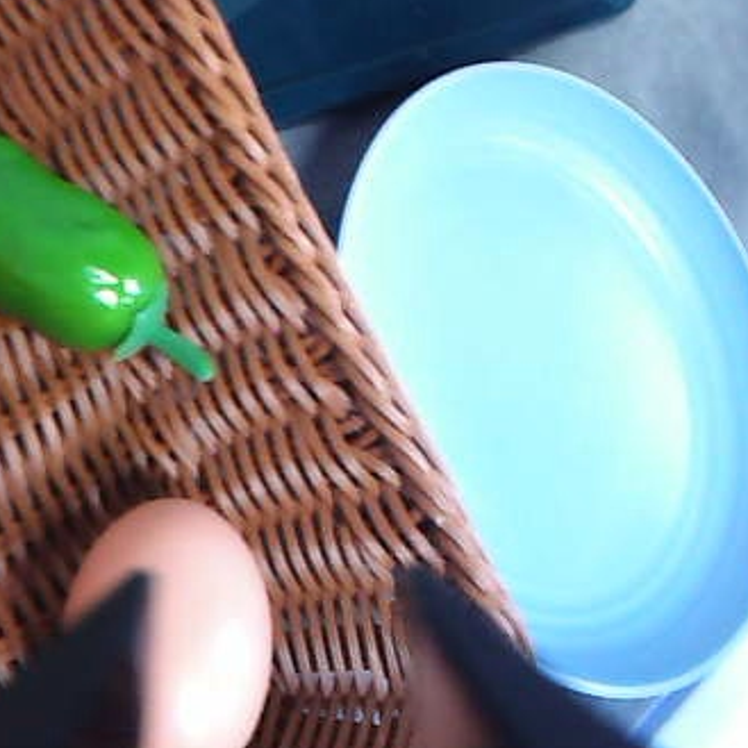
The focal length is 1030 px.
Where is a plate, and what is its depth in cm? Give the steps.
Location: (560, 289)
Edge pixels: (450, 75), (733, 638)
Size in pixels = √((733 − 450)² + (638 − 75)²) = 630 px
True size ≈ 20.8 cm
Depth = focal length × true size / size in pixels = 1030 × 20.8 / 630 = 34.0 cm
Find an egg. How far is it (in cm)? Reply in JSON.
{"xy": [210, 630], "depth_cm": 20.6}
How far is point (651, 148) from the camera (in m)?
0.399
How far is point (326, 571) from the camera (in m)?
0.243
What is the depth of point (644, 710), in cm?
33.8
